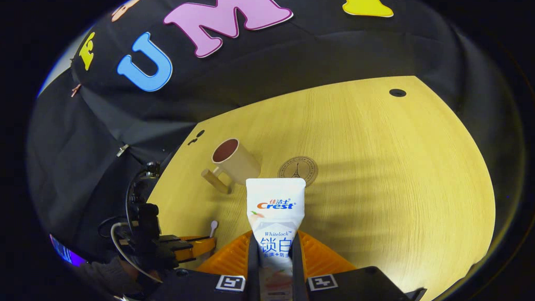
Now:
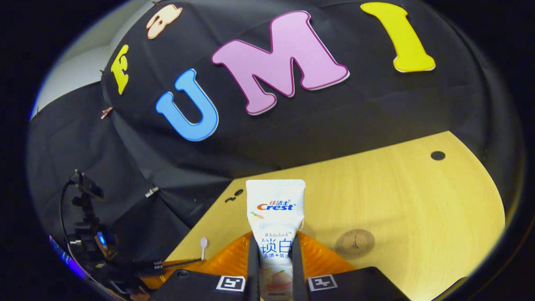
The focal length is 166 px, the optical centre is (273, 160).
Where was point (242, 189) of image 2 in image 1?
[202, 131]
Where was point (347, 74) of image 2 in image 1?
[291, 15]
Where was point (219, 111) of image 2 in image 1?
[171, 60]
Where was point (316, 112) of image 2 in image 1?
[262, 50]
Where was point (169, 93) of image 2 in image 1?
[128, 56]
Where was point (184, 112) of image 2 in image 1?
[141, 68]
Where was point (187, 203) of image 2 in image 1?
[157, 154]
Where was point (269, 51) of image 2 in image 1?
[214, 5]
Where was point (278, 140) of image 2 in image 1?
[229, 80]
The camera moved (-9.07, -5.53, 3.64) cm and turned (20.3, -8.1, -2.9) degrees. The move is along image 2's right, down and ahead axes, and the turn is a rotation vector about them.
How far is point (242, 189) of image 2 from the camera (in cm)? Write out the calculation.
In image 1: (202, 131)
Lens distortion: too large to triangulate
Estimated depth ≈ 81.2 cm
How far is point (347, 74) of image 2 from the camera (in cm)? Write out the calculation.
In image 1: (291, 15)
Lens distortion: too large to triangulate
Estimated depth ≈ 38.7 cm
